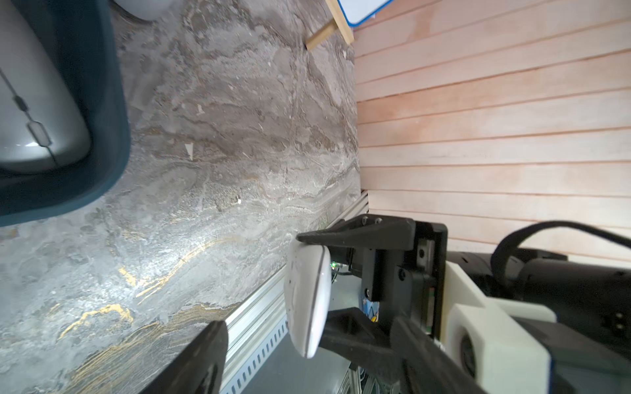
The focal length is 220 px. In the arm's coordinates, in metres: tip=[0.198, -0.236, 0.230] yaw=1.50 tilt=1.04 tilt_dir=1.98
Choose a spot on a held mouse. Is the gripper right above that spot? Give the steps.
Held mouse: at (306, 290)
Spot straight below the gripper: (123, 250)
Offset right in the image ≈ 0.028 m
Offset up in the image ≈ -0.001 m
Image right, in the arm's axes = (cos(yaw), sin(yaw)) = (cos(1.50), sin(1.50)) = (0.071, 0.997)
Image up, in the arm's axes = (-sin(yaw), cos(yaw)) = (-0.997, 0.071)
Move = offset right × image right + offset up × image up = 0.028 × (0.071, 0.997) + (-0.001) × (-0.997, 0.071) = (0.003, 0.028) m
Goal = tip + move = (0.198, -0.236) + (0.003, 0.028) = (0.201, -0.208) m
Distance to move = √(0.003² + 0.028²) = 0.028 m
Lined up (within 0.02 m)? 0.028 ≥ 0.02, so no
